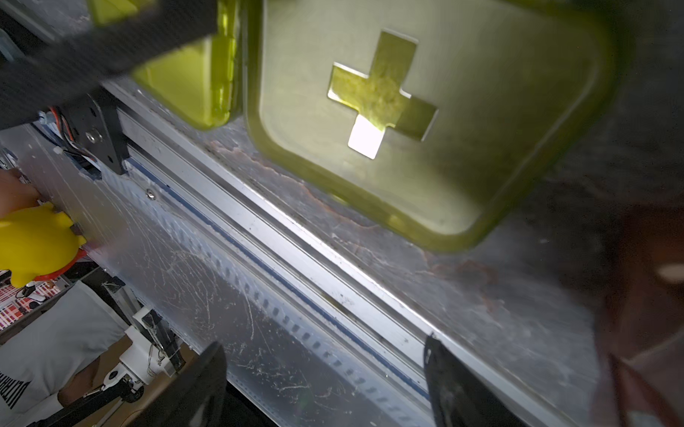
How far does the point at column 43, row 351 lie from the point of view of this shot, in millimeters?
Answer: 1028
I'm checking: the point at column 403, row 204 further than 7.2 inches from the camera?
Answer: nope
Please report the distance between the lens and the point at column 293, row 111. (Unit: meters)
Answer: 0.104
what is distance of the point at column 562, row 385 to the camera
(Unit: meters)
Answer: 0.117
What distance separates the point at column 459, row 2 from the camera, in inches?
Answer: 2.6
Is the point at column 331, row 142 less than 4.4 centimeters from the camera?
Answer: nope
